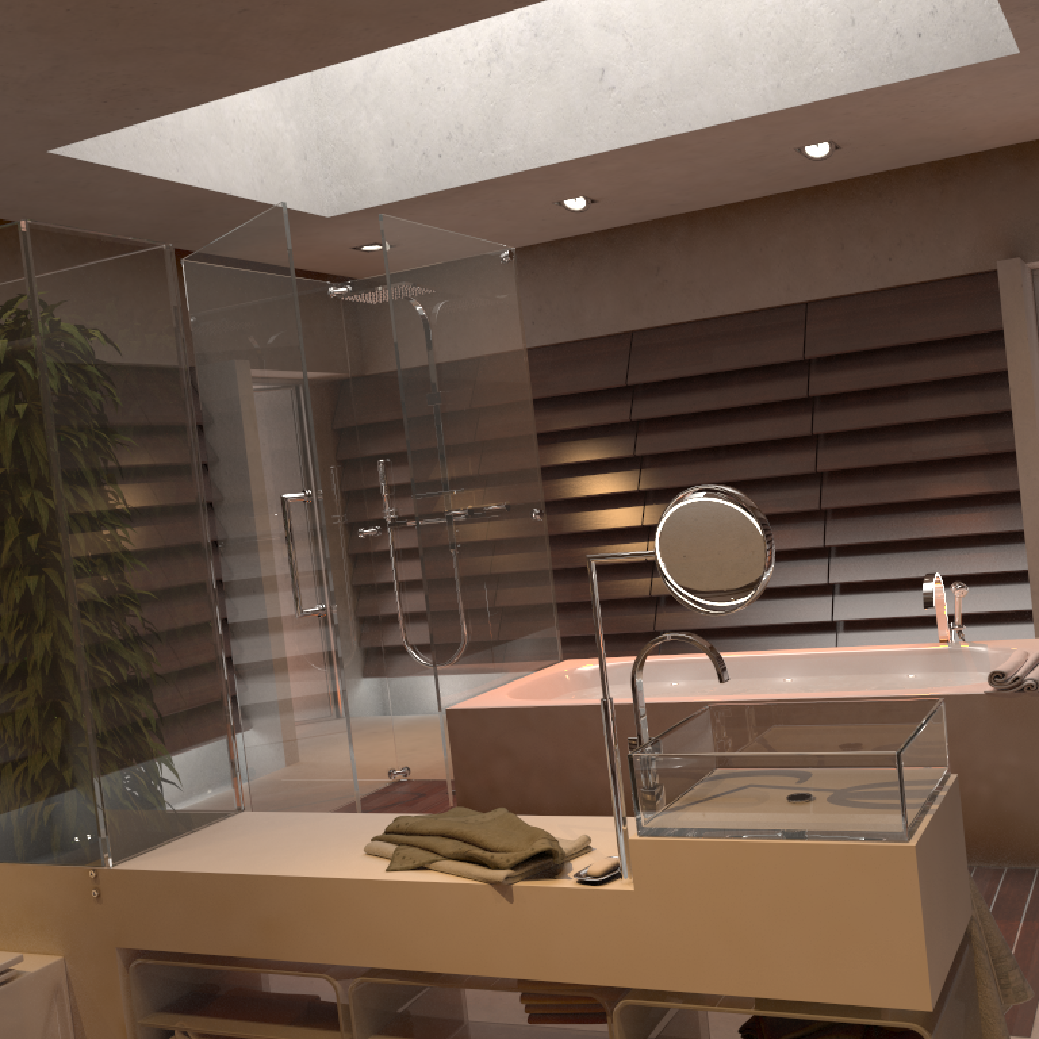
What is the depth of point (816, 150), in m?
4.982
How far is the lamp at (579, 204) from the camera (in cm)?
550.5
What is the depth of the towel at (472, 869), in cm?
206.7
